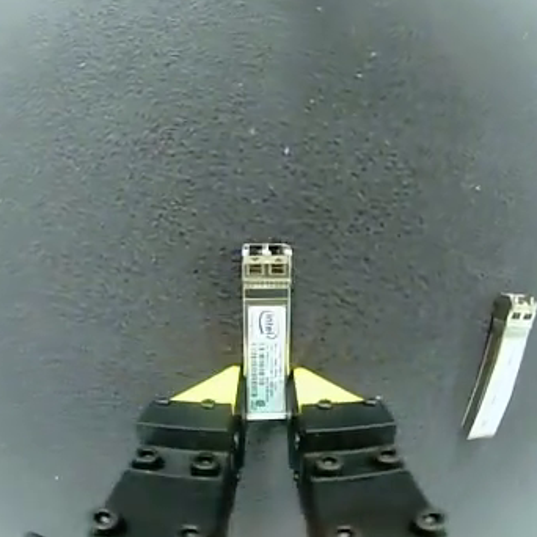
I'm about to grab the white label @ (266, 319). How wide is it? Approx. 1.3 centimetres
